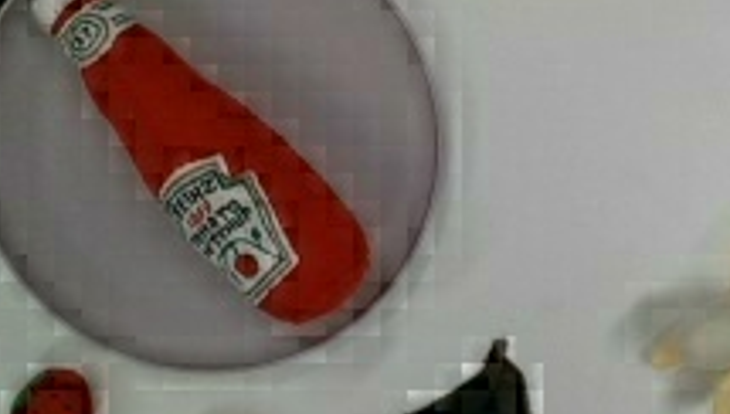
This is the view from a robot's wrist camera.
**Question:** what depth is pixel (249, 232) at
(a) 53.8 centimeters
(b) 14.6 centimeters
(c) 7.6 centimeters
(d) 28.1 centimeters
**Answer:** (a) 53.8 centimeters

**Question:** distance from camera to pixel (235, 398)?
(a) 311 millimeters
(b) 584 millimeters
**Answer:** (b) 584 millimeters

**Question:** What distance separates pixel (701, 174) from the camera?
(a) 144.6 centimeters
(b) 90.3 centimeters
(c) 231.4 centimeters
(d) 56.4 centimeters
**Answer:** (d) 56.4 centimeters

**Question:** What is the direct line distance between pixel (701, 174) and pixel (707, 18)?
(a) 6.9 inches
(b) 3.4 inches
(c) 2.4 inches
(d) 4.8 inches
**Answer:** (b) 3.4 inches

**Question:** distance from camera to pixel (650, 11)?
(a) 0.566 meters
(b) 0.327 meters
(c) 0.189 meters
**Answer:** (a) 0.566 meters

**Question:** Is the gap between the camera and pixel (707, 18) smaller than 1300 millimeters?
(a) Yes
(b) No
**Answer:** (a) Yes

